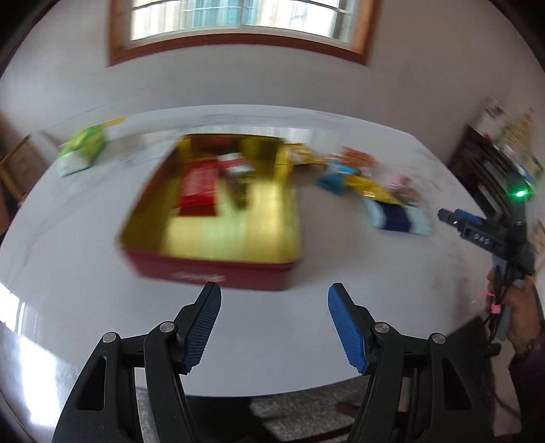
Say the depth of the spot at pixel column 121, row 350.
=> Roughly 2.2 in
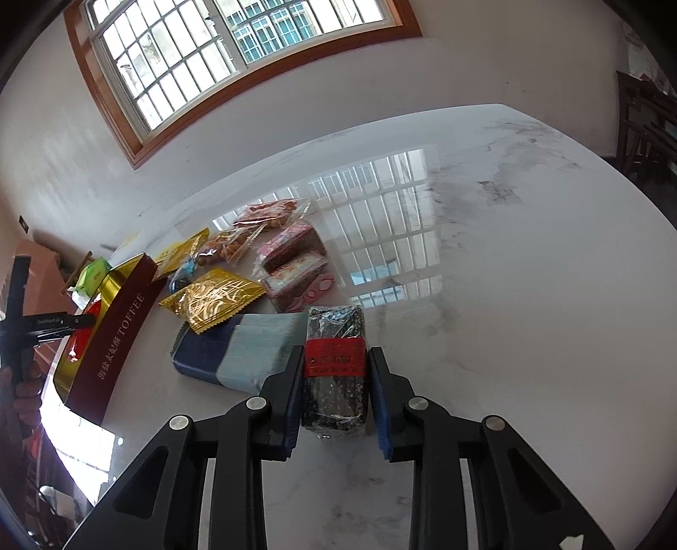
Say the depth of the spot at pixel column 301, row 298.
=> Roughly 6.9 in
